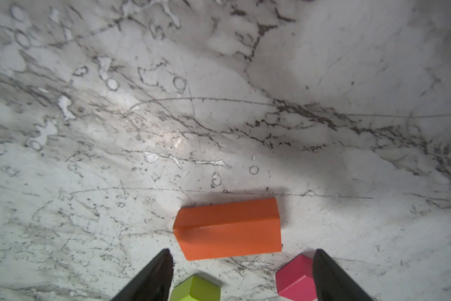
**Question:** If you traced a finger across the picture starting from its left side, would it hit the green cube seen at (196, 295) after the pink cube seen at (293, 277)?
A. yes
B. no
**Answer:** B

**Question:** For someone standing behind the camera and facing the same way, is the green cube seen at (196, 295) to their left or right of the pink cube seen at (293, 277)?
A. right
B. left
**Answer:** B

